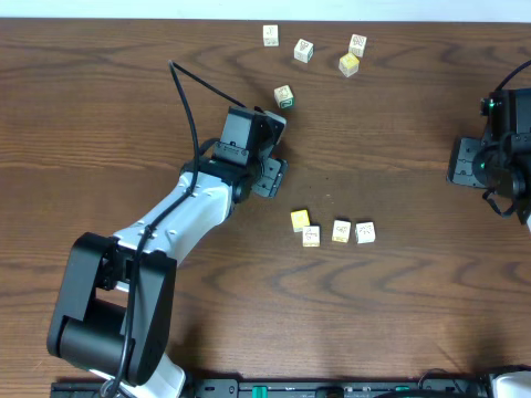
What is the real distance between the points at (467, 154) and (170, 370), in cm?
48.6
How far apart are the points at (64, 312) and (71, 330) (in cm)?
1.7
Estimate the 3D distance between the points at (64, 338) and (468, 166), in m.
0.528
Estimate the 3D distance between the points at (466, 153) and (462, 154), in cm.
0.5
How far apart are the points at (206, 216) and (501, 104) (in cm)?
36.5
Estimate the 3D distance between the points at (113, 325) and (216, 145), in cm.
30.3
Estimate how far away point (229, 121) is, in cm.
68.5
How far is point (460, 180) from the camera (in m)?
0.695
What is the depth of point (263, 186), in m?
0.826
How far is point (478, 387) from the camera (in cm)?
70.9
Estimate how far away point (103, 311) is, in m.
0.476
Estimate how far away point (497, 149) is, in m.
0.643
